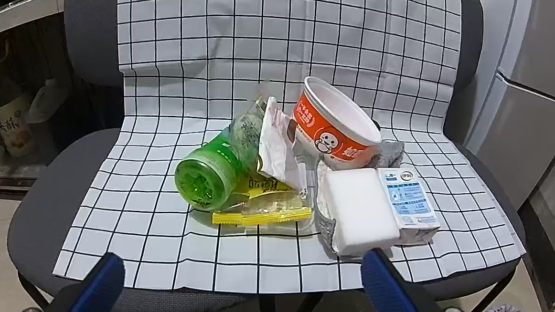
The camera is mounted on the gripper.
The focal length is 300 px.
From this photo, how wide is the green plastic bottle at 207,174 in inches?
3.2 in

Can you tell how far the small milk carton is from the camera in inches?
12.7 in

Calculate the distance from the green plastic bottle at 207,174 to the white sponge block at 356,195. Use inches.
6.9 in

